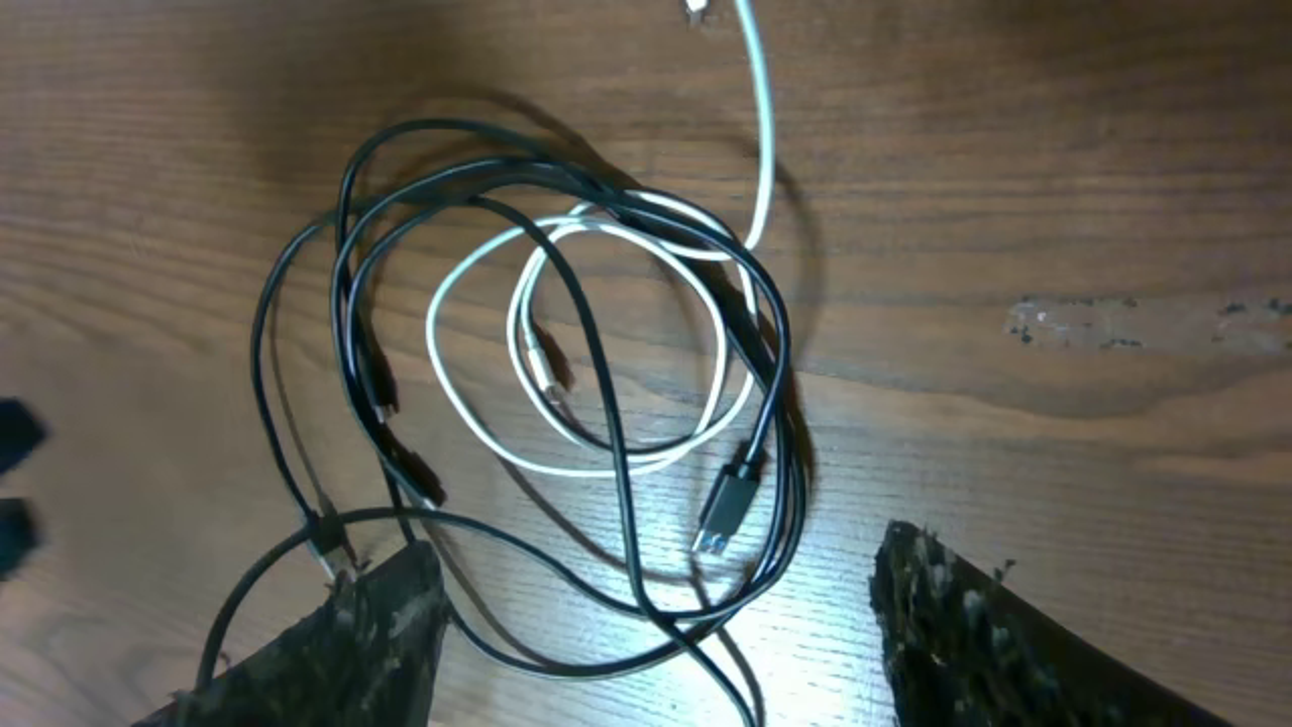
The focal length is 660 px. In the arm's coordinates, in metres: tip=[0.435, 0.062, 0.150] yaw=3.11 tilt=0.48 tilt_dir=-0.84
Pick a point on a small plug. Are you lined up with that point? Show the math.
Small plug: pixel (733, 491)
Going straight down, the gripper lands at: (782, 422)
Offset right in the image: about -0.017 m
Offset up in the image: about -0.028 m
Image right, in the arm's axes = (cos(yaw), sin(yaw)) = (cos(3.11), sin(3.11)) = (-1.000, 0.032)
Image up, in the arm's axes = (-sin(yaw), cos(yaw)) = (-0.032, -1.000)
Move = offset right * image right + offset up * image up = -0.017 * (-1.000, 0.032) + (-0.028) * (-0.032, -1.000) = (0.018, 0.027) m
New position = tip + move = (0.435, 0.062) + (0.018, 0.027) = (0.453, 0.089) m
Length of the move = sqrt(0.018^2 + 0.027^2) = 0.032 m
Lined up (within 0.02 m)? 0.032 >= 0.02, so no
